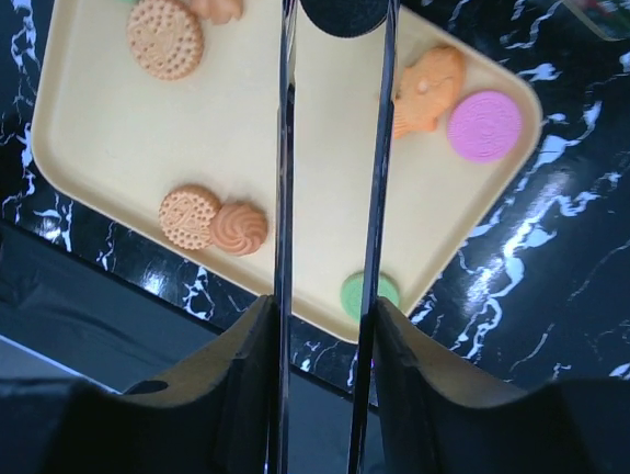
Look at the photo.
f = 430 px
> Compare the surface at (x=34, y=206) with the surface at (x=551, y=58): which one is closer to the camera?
the surface at (x=551, y=58)
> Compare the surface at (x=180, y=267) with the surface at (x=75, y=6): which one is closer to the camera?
the surface at (x=75, y=6)
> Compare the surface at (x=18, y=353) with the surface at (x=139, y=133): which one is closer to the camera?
the surface at (x=139, y=133)
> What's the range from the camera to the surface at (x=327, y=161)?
approximately 299 millimeters
